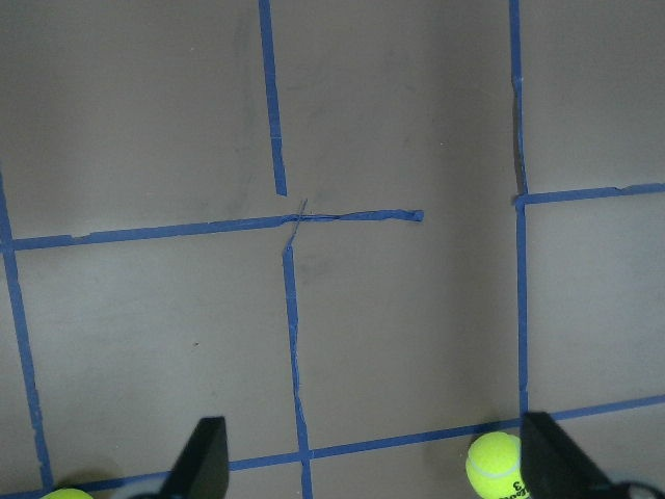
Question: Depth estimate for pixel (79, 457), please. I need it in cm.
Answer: about 46.1 cm

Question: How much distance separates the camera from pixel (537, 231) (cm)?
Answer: about 49.7 cm

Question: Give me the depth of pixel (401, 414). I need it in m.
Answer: about 0.502 m

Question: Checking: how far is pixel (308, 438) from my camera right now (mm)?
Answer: about 491 mm

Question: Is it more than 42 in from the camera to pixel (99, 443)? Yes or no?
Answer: no

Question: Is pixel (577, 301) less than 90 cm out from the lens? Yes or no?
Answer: yes

